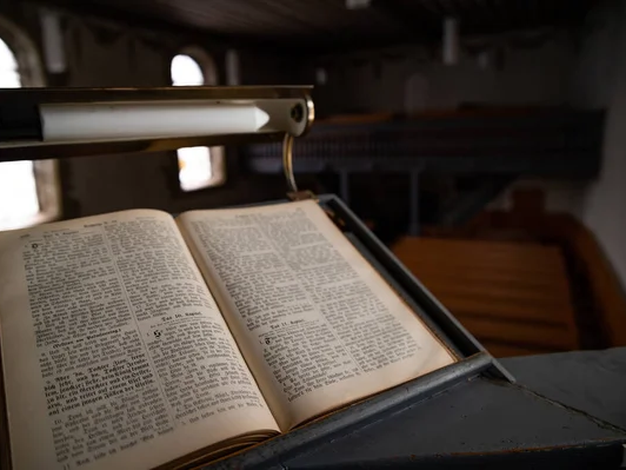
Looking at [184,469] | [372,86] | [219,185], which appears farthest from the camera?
[372,86]

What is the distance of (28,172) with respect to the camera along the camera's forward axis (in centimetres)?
500

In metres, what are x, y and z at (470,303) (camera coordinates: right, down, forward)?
(1.15, 0.50, 3.49)

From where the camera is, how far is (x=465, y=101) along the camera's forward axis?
8.57 meters

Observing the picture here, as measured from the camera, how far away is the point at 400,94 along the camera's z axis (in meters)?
9.07

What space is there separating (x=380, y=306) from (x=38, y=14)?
5399 mm

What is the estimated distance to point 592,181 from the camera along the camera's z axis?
234 inches

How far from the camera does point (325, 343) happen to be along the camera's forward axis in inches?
35.6

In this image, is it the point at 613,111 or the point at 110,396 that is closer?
the point at 110,396

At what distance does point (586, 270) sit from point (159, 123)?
5336 millimetres

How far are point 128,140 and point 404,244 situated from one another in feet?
13.9

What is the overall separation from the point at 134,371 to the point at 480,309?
3000 mm

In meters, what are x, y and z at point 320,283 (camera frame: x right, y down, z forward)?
(0.02, 0.11, 1.06)

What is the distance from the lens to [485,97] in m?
8.41

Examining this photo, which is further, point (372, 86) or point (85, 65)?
point (372, 86)

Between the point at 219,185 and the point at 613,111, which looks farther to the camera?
the point at 219,185

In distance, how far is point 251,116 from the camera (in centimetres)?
121

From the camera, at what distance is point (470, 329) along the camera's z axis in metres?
3.11

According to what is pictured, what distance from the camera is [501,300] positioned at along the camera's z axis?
3.51 m

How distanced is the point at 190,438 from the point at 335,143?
21.6ft

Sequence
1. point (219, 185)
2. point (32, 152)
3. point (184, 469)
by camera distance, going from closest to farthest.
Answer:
point (184, 469) → point (32, 152) → point (219, 185)

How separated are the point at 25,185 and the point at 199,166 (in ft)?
9.22

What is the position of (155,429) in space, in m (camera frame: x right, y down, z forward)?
(-0.22, 0.28, 0.68)
